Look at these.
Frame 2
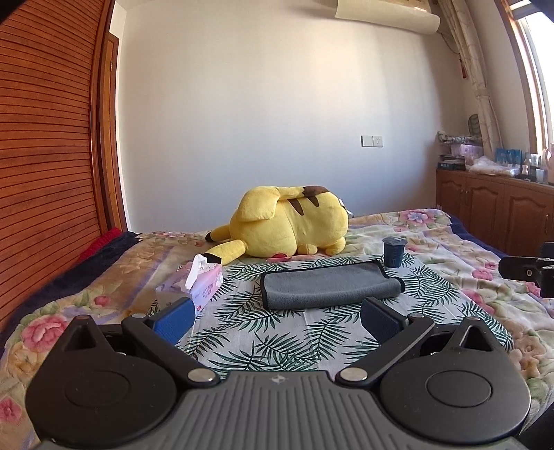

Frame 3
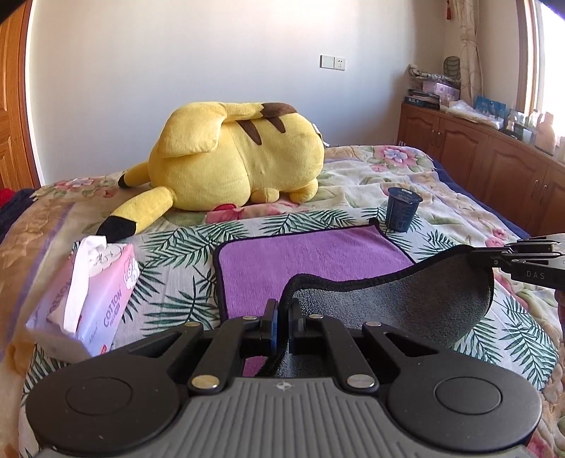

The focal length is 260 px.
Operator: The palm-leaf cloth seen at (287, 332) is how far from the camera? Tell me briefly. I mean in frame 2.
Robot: I'd estimate 0.409m.
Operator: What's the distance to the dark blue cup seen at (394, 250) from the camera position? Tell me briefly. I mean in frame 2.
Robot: Roughly 0.617m from the viewpoint.
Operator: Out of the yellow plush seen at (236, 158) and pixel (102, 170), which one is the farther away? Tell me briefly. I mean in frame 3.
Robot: Farther: pixel (102, 170)
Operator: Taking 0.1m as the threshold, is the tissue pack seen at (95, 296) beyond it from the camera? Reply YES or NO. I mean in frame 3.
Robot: YES
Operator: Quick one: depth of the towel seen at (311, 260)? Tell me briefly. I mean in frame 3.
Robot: 0.360m, roughly.
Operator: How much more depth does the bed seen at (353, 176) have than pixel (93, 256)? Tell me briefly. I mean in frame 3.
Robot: About 0.501m further away.
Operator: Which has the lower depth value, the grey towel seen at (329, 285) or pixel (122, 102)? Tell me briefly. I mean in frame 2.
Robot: The closer one is the grey towel seen at (329, 285).
